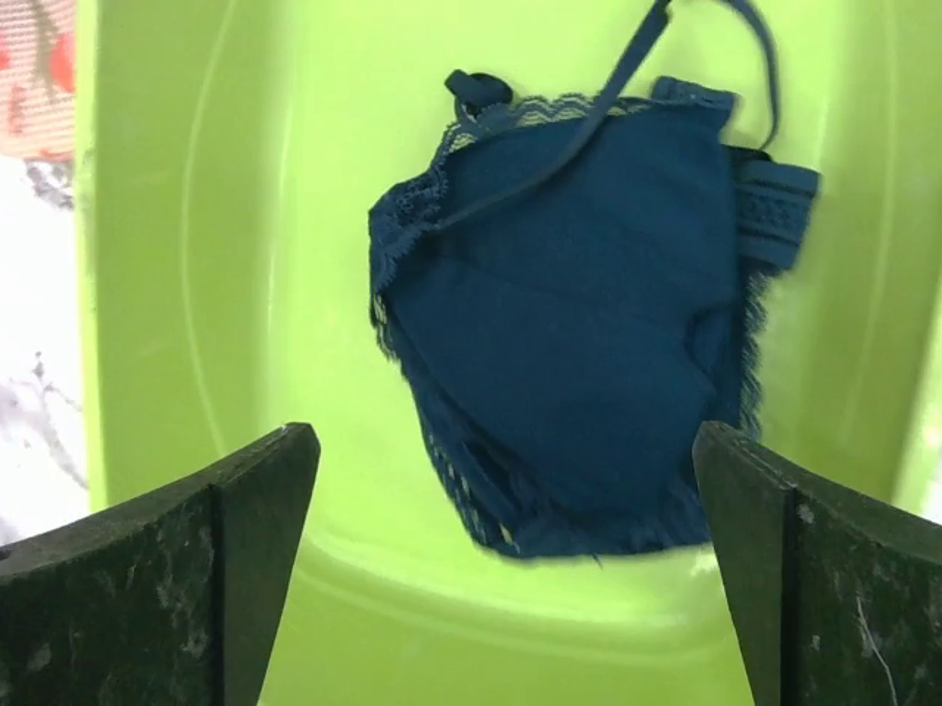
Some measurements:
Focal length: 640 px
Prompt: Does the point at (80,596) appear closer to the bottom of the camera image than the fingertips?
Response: yes

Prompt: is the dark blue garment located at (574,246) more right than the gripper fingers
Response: yes

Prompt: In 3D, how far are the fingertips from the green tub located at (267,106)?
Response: 8.1 inches

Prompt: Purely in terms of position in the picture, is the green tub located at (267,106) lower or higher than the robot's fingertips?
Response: higher

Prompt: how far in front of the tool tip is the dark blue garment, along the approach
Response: 3.3 inches

